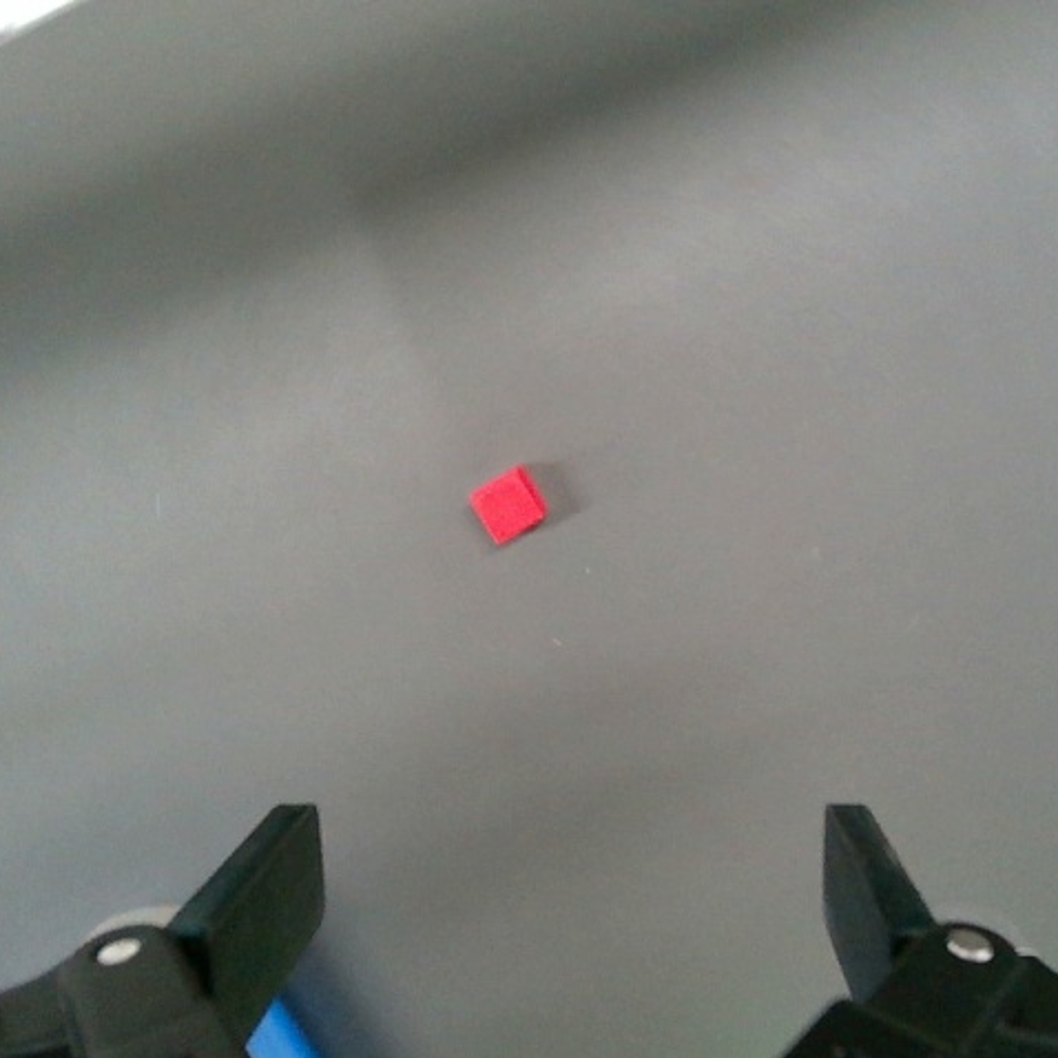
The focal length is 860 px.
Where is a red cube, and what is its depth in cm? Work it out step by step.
Pixel: (510, 507)
Edges: (480, 522), (536, 490)
Apparent size = √((536 - 480)² + (522 - 490)²) = 64 px
Actual size ≈ 4.4 cm
Depth = focal length · actual size / apparent size = 860 · 4.4 / 64 = 59.1 cm
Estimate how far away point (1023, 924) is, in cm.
61.4
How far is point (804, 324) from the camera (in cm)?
56.4
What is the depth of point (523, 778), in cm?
61.4
